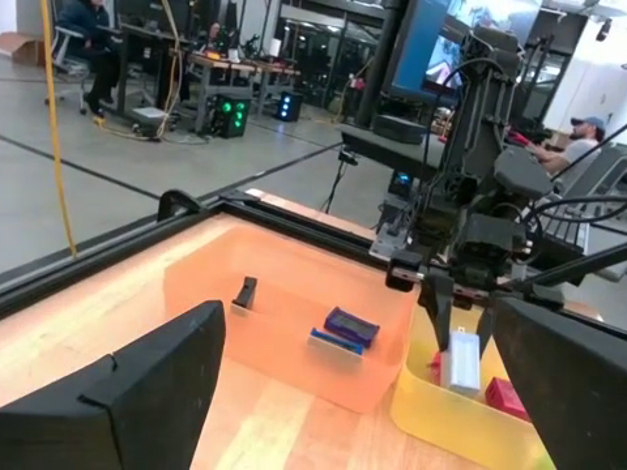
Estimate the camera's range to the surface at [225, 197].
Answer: Roughly 0.80 m from the viewpoint.
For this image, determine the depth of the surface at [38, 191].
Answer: 2.61 m from the camera.
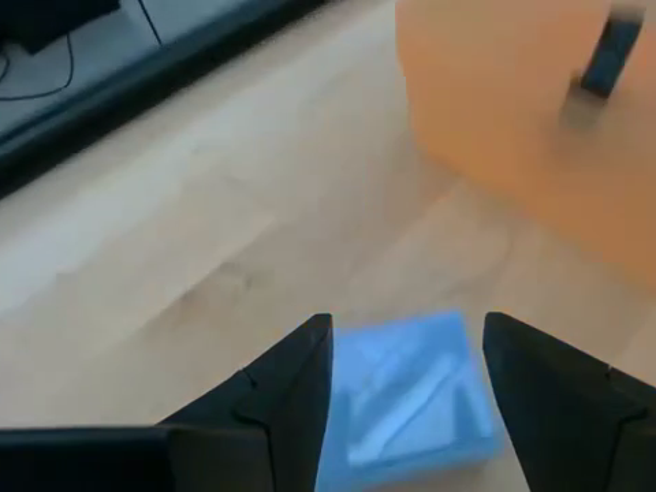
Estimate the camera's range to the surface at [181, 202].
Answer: Roughly 0.22 m from the viewpoint.
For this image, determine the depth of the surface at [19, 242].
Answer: 0.22 m from the camera.
